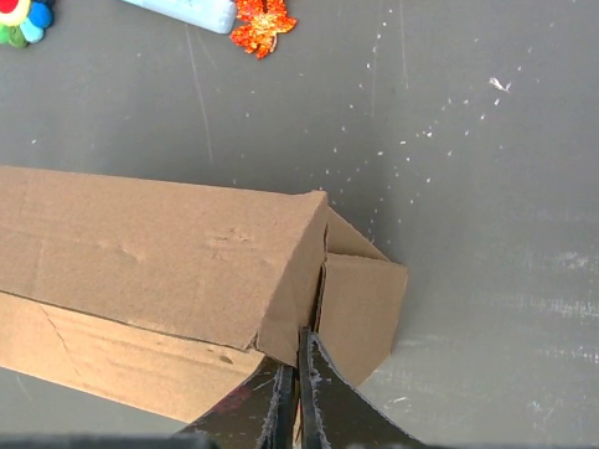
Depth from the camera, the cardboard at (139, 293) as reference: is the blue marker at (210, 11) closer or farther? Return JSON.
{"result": "farther"}
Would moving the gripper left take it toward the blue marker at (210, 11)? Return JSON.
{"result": true}
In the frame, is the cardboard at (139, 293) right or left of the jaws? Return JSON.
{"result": "left"}
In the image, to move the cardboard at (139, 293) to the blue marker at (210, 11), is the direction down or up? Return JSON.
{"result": "up"}
